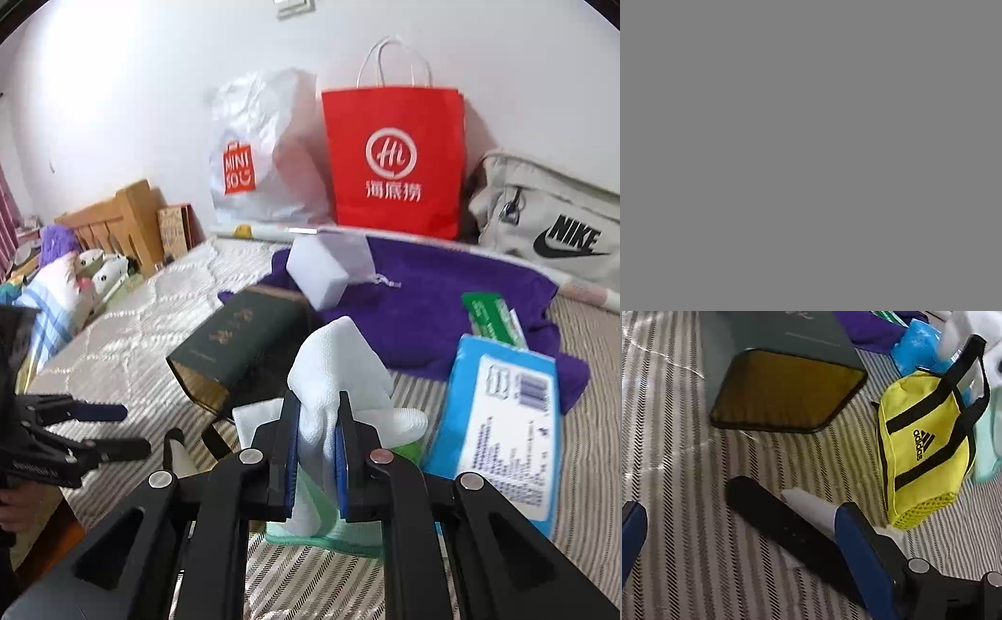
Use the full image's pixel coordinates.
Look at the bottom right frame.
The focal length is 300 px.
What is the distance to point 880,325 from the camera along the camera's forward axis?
283mm

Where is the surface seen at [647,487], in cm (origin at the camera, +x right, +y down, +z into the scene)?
(-7.8, 1.2, 12.8)

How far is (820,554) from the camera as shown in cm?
15.5

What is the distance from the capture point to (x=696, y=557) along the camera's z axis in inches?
5.02

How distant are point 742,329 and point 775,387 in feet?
0.115

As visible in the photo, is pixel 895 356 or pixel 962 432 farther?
pixel 895 356

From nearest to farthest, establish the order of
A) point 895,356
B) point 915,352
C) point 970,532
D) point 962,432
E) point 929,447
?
point 962,432 < point 929,447 < point 970,532 < point 915,352 < point 895,356

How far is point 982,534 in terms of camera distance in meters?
0.270

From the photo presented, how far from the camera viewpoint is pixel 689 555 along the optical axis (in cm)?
12.6

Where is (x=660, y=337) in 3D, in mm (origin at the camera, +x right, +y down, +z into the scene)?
(-104, -90, 174)

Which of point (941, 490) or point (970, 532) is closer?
point (941, 490)

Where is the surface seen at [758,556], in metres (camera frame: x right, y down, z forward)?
(-0.025, 0.046, 0.144)

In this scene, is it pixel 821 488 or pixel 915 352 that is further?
pixel 915 352

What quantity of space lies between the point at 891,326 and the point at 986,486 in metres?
0.214

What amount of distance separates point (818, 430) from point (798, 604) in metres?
0.112

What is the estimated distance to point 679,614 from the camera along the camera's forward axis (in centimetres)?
11.1

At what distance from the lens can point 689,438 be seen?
0.152m

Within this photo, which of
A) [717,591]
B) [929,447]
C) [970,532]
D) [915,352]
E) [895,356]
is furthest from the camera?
[895,356]

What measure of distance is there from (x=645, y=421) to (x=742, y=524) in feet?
0.253

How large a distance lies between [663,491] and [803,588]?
88 millimetres

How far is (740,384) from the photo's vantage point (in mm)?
138

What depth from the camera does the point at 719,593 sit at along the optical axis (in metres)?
0.125

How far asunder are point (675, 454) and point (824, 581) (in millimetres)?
107
